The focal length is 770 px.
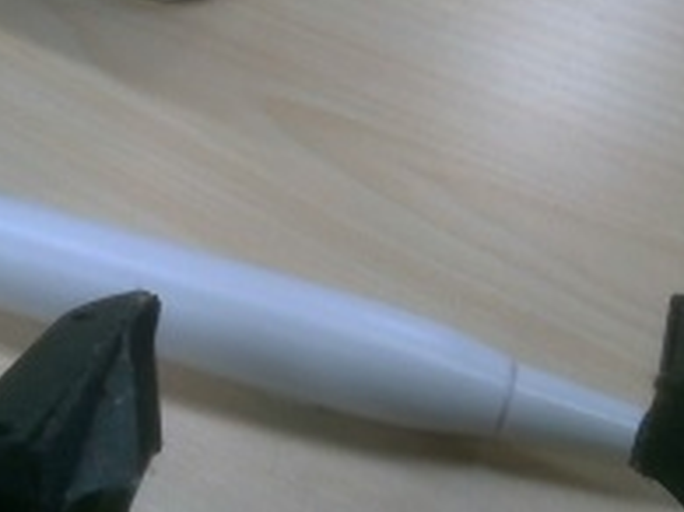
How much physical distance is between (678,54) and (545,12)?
4.5 centimetres

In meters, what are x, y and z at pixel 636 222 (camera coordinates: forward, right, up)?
(0.205, 0.079, 0.009)

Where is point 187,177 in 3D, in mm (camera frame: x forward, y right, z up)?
(206, -42, 21)

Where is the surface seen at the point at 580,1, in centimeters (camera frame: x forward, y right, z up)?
(26.3, 8.1, 8.6)

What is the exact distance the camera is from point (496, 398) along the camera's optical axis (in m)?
0.15

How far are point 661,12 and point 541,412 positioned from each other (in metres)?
0.17

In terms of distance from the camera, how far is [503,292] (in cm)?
18.8

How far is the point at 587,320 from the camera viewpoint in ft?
0.61

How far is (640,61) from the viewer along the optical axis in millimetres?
245

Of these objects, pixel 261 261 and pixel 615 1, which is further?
pixel 615 1

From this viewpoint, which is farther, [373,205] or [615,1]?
[615,1]

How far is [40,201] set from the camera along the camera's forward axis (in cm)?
19.9

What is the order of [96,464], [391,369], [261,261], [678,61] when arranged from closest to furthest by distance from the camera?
[96,464]
[391,369]
[261,261]
[678,61]

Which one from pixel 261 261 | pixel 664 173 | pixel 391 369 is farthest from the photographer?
pixel 664 173

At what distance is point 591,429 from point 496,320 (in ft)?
0.14

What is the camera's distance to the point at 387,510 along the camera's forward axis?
15.4cm

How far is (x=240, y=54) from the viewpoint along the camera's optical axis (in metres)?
0.24

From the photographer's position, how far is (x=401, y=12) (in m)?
0.25

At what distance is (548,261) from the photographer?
0.640 ft

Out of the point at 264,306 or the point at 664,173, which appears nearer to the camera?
the point at 264,306

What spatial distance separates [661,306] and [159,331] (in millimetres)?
121
